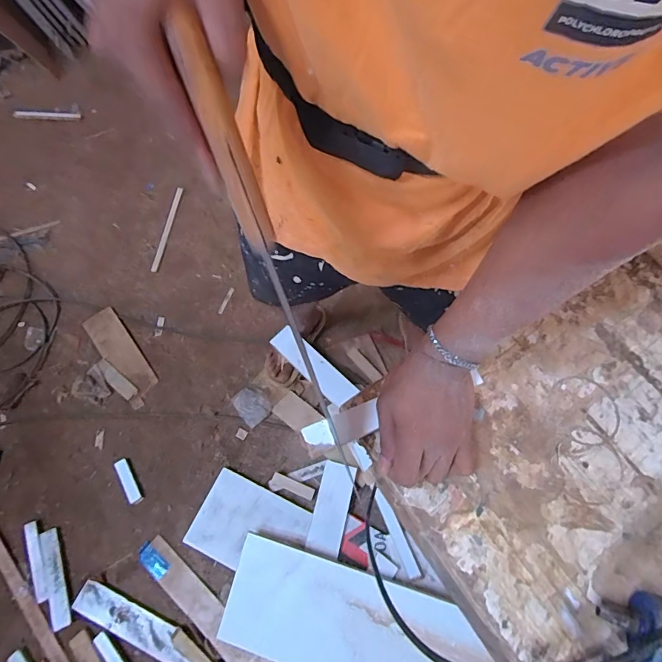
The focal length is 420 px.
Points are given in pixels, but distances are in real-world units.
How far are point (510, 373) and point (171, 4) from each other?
17.02 inches

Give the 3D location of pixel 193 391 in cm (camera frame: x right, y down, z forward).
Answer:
(-40.9, 18.0, 124.0)

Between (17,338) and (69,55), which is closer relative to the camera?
(17,338)

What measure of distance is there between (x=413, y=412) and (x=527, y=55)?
284mm

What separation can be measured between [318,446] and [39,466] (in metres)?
1.079

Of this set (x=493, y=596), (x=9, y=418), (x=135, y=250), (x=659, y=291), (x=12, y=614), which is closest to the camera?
(x=493, y=596)

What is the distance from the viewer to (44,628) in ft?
3.250

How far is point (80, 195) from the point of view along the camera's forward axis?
152.1 cm

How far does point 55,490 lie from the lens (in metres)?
1.099

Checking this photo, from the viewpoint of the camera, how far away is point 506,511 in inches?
15.98

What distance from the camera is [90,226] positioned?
4.801ft

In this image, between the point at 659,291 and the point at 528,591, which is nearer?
the point at 528,591

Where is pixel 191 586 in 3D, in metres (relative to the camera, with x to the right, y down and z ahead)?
(-0.345, 0.631, 1.029)

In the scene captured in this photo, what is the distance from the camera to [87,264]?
1403mm

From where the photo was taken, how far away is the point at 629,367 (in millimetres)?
468

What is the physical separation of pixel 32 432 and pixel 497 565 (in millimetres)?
1252

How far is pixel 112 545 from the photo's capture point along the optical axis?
3.485 feet

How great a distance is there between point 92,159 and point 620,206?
71.67 inches

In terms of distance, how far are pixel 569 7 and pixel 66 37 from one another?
2.252 metres

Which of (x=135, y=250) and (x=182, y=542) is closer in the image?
(x=182, y=542)

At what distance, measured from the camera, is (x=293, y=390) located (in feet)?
4.022

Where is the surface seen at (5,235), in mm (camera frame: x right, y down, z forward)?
(-1113, -325, 1423)

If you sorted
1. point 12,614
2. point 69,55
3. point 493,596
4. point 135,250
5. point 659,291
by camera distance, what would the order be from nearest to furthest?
point 493,596, point 659,291, point 12,614, point 135,250, point 69,55
